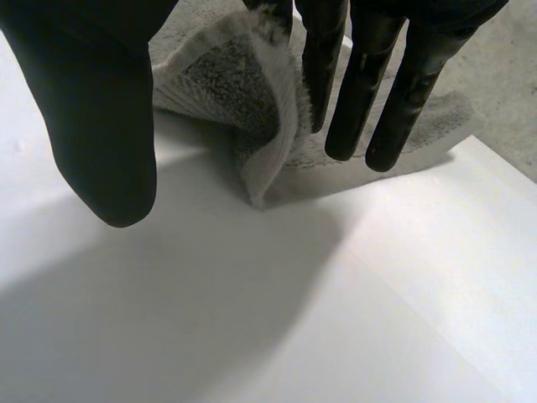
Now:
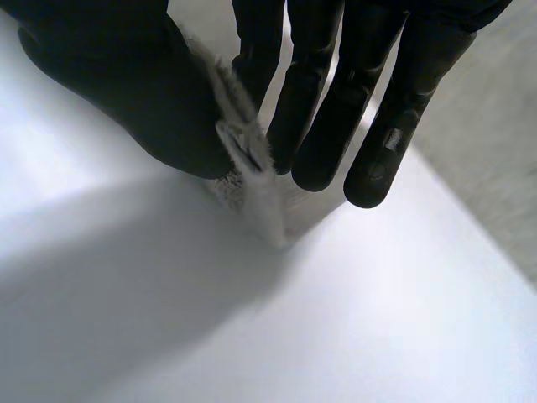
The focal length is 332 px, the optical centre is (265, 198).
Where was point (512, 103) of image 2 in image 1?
[512, 26]
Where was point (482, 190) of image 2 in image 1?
[496, 112]
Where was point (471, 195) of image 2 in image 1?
[487, 118]
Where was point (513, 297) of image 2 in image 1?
out of view
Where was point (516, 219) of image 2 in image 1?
[533, 131]
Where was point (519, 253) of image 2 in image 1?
out of view
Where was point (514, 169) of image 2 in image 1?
[523, 85]
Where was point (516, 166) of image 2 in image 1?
[525, 83]
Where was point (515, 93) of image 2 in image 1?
[513, 16]
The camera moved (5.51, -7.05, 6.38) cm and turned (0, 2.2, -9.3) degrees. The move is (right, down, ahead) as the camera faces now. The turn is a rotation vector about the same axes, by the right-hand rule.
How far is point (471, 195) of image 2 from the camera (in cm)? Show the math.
In image 1: (487, 118)
Lens distortion: small
Corrected for the turn = (487, 118) rotated by (0, -2.2, 9.3) degrees = (479, 155)
Shift in y = 155 - 195 = -40 px
Pixels from centre = 155 - 198 = -43 px
Depth = (focal length * move down - pixels from centre * move ahead) / shift = (332 * (-7.05) - (-43) * 6.38) / (-40) = (-2340.6 - (-274.34)) / (-40) = -2066.26 / (-40) = 51.7 cm
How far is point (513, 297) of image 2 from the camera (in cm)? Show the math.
In image 1: out of view, so can't triangulate
Depth by eye ~ 46.7 cm
